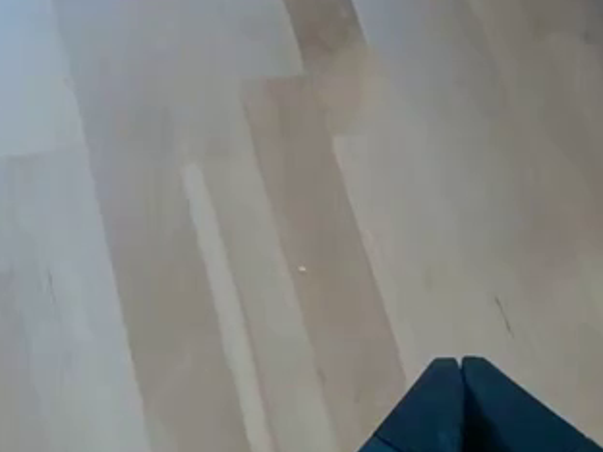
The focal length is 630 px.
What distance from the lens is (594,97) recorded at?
1.497 feet

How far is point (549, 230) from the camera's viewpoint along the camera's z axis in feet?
1.330

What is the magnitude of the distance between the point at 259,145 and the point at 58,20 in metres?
0.147

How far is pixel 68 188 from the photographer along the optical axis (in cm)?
37.9

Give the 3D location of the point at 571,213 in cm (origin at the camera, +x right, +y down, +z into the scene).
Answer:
(18.6, -0.9, 41.3)

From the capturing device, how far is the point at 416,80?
44.1 centimetres

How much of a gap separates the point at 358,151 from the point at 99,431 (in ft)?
0.732

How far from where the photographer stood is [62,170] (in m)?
0.382

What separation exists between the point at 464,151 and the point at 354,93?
0.084 metres

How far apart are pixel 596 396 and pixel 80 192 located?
33.1cm

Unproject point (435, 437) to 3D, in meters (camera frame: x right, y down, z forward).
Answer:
(0.016, 0.025, 0.070)

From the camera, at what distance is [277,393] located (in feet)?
1.128

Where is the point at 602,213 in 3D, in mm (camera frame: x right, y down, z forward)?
(211, -10, 416)

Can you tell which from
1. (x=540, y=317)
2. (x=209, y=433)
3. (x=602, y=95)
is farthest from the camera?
(x=602, y=95)

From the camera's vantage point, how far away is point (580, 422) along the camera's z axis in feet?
1.164

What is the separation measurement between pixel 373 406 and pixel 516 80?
26.4cm

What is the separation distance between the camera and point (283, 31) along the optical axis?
44.2cm

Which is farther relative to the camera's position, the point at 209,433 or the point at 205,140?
the point at 205,140

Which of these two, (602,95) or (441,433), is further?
(602,95)

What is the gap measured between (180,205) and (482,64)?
23.9 centimetres

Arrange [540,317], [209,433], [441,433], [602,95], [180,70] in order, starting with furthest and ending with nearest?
[602,95] → [180,70] → [540,317] → [209,433] → [441,433]

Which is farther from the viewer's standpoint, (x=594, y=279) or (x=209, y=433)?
(x=594, y=279)

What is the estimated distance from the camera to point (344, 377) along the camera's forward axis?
351mm
